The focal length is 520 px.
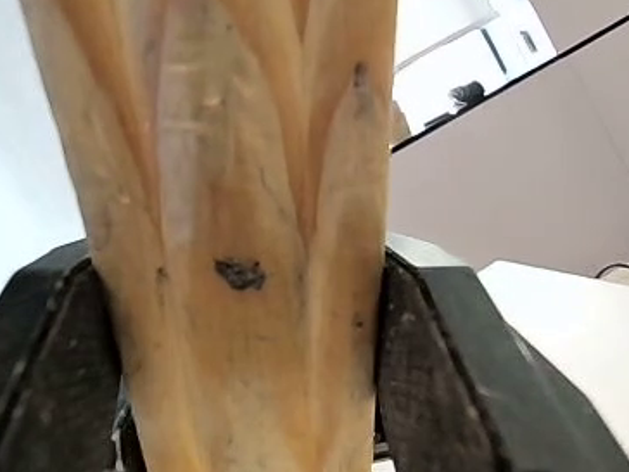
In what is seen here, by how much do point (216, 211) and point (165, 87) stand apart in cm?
1.6

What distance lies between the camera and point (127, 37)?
58mm

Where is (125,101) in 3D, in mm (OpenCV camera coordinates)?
(-23, -16, 60)

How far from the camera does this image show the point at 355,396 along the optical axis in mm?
84

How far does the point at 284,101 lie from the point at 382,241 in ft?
0.079

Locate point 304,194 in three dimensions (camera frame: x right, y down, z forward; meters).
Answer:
(-0.001, -0.005, 0.068)

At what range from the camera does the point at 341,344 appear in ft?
0.259

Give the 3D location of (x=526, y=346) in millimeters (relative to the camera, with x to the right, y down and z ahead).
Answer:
(25, 13, 67)

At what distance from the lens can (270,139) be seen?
6.4 centimetres

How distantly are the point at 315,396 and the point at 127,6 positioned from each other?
6.0 centimetres

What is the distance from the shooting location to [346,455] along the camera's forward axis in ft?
0.292

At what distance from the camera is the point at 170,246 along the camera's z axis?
6.7 cm

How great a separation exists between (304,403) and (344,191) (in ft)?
0.113

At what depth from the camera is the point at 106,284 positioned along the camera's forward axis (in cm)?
7.1

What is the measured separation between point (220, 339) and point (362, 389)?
0.025m

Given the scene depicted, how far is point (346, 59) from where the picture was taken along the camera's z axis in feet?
0.212

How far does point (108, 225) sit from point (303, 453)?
4.9 cm

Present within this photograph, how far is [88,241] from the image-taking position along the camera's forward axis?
6.8cm
